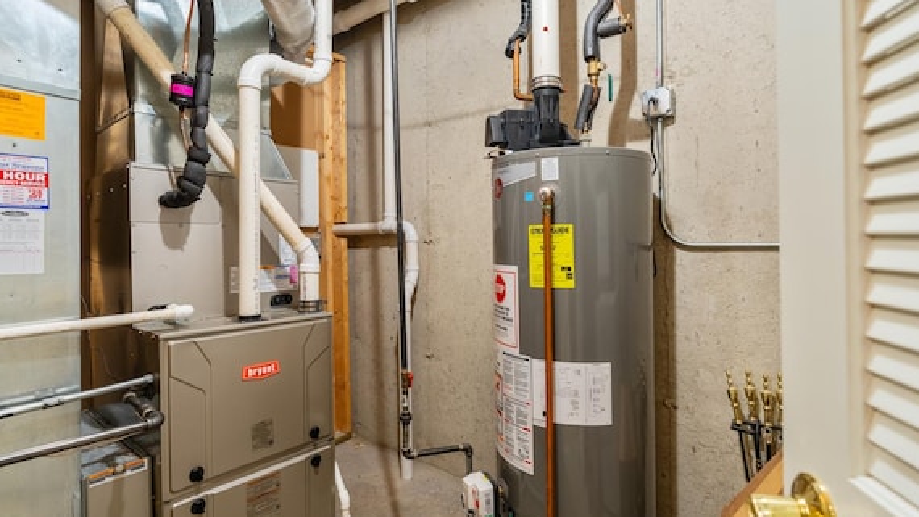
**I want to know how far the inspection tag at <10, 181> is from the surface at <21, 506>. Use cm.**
Close to 73.9 centimetres.

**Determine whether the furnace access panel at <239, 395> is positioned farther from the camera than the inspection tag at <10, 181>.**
yep

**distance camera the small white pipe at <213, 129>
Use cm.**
Around 163.5 centimetres.

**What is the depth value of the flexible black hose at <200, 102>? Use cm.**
Around 154.6 centimetres.

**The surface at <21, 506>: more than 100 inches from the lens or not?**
nope

